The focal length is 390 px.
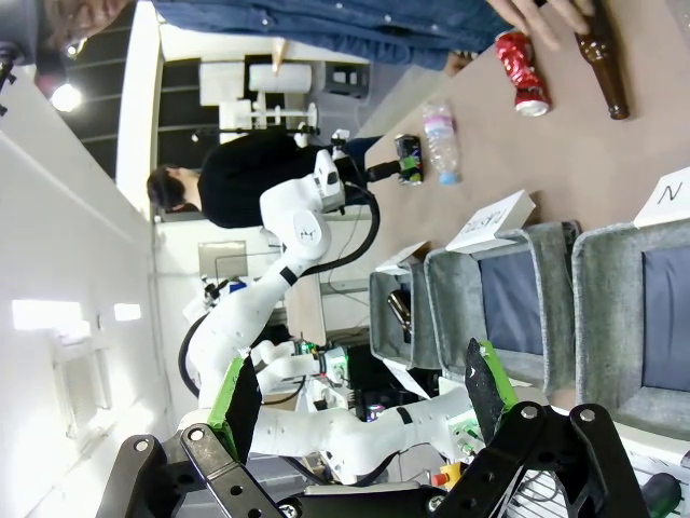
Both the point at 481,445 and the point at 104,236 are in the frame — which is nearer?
the point at 481,445

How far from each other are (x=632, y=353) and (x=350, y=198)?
0.629 meters

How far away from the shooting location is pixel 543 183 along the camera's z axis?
0.520 meters

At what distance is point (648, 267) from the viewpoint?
355 mm

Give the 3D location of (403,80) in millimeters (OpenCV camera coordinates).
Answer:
(432, -1361, 2673)

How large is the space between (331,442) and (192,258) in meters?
4.847

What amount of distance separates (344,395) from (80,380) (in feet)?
6.261

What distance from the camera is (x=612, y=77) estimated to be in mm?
339

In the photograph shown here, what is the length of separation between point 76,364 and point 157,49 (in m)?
4.791

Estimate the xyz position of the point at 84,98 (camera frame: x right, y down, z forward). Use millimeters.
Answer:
(-3734, -2390, 4436)

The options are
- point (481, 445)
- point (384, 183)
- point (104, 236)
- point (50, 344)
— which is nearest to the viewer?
point (481, 445)

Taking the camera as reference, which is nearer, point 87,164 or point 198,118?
point 87,164

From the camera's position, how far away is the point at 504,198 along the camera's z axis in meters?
0.617

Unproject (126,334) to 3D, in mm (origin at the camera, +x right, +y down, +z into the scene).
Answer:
(-2206, 691, 3536)

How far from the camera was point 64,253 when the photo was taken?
2349mm

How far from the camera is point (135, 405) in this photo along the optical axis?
3.313 meters

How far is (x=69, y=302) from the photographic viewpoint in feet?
7.707

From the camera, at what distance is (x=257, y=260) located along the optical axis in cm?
539.3

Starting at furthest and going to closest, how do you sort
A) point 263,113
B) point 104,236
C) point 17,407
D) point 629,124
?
point 263,113
point 104,236
point 17,407
point 629,124

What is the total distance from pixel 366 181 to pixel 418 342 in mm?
355

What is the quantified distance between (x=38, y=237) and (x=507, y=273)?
2.596m

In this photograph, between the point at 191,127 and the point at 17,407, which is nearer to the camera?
the point at 17,407

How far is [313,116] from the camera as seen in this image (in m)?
4.941
